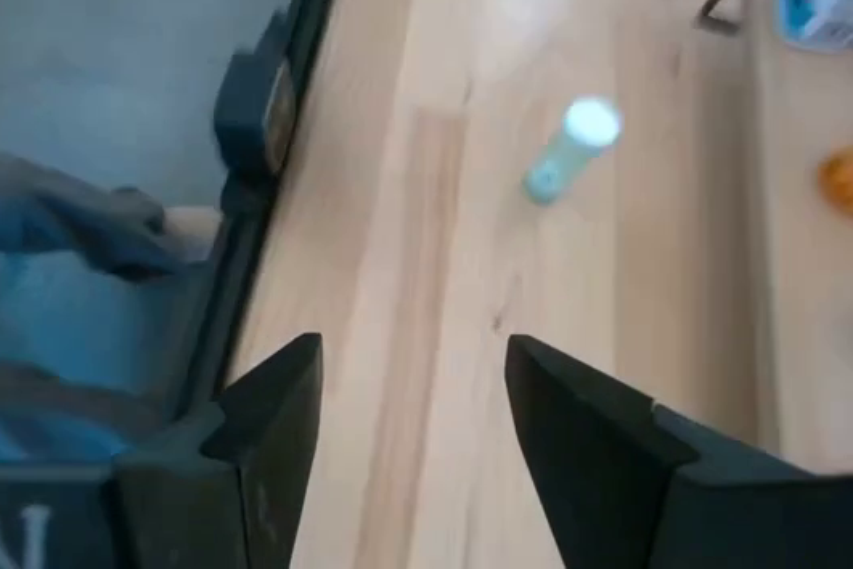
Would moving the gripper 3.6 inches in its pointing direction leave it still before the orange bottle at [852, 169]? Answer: yes
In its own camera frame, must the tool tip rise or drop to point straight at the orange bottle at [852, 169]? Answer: up
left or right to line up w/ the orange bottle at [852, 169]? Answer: right
